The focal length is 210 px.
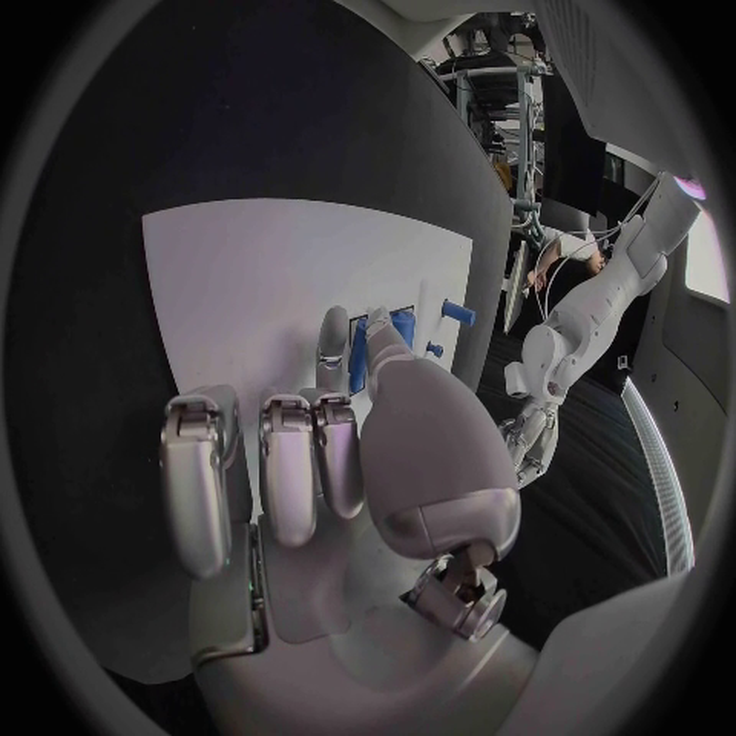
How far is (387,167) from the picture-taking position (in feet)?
0.485

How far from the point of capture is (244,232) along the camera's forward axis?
0.306 ft

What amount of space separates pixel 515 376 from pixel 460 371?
0.158 metres

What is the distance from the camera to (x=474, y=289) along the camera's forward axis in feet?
1.270

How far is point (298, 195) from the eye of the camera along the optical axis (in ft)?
0.353

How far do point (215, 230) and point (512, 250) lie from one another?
2.080 m

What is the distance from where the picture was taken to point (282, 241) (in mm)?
111

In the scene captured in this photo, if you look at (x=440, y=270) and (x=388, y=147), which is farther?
(x=440, y=270)

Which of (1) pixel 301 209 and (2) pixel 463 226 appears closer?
(1) pixel 301 209

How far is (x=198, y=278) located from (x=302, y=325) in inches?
2.82

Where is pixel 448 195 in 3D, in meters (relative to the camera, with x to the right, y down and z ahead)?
(0.114, -0.184, 0.225)

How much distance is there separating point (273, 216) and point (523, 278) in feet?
6.782

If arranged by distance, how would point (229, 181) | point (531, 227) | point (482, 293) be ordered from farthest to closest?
point (531, 227)
point (482, 293)
point (229, 181)

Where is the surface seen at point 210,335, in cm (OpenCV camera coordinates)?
(-8.4, -1.5, 9.7)

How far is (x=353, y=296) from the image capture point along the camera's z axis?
0.163 meters

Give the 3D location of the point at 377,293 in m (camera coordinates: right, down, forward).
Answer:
(0.014, -0.053, 0.181)

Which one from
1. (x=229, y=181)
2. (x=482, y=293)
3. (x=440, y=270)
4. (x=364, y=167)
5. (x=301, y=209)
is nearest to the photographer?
(x=229, y=181)

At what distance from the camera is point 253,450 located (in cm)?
13.7

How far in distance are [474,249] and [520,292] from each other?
1.721m

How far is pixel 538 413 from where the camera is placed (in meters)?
0.290

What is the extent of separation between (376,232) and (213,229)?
123 millimetres

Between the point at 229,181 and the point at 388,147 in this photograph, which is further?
the point at 388,147

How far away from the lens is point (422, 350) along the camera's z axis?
27.0cm
